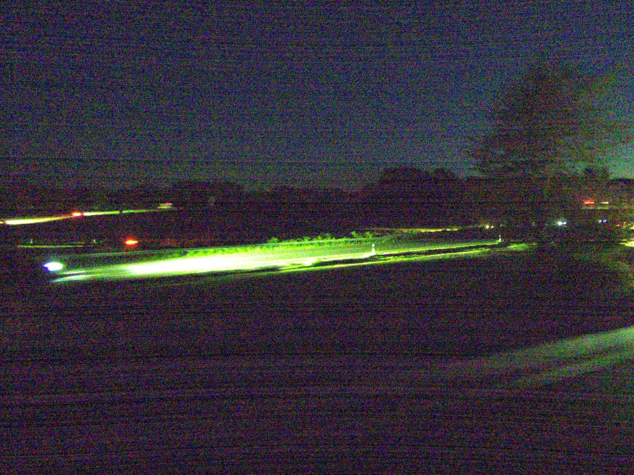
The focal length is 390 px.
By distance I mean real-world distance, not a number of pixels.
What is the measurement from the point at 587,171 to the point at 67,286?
101 feet

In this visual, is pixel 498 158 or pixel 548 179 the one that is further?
pixel 498 158

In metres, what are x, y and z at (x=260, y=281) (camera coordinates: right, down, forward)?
(-3.58, 2.70, 25.21)

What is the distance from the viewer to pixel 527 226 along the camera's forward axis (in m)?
20.0

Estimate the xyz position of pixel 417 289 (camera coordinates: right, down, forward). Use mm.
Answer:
(5125, 2524, 19396)

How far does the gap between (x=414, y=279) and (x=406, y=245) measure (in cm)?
2923

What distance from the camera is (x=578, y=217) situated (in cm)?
1562

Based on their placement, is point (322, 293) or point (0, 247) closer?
point (0, 247)

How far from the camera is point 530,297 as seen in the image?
15141 millimetres

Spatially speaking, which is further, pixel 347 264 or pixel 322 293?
pixel 347 264

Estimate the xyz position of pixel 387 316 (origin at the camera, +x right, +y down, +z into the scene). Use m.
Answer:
(2.38, 2.57, 12.97)

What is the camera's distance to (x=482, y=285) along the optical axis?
19.3 meters

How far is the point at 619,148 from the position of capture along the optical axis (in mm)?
17617

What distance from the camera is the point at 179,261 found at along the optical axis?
121 feet

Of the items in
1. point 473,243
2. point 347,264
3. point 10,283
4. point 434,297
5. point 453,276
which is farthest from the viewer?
point 473,243

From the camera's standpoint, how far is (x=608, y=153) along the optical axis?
57.6ft

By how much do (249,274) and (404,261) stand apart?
519 inches

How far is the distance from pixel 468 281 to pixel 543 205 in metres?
5.47

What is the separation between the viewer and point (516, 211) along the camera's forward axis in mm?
19798

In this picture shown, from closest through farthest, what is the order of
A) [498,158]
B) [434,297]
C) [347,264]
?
[434,297] < [498,158] < [347,264]

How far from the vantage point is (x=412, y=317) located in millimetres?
12560

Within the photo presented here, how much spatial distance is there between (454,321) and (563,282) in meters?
8.89

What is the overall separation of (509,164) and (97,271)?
3045 centimetres
